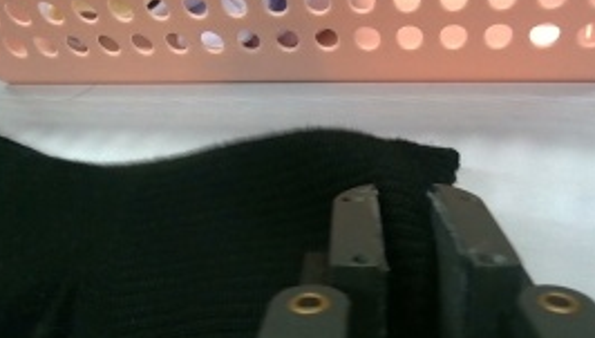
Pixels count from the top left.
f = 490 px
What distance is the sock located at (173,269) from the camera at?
12.8 centimeters.
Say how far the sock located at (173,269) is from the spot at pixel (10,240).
approx 7.2 centimeters
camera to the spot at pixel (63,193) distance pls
17.9 centimeters or so.
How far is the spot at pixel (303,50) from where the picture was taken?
Close to 18.5 centimeters.
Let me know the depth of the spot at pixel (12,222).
Around 17.6 centimeters.
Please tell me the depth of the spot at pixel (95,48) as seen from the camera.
Close to 21.0 centimeters.
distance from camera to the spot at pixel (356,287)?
Roughly 7.2 centimeters.
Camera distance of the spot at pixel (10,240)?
Estimated at 16.9 centimeters.
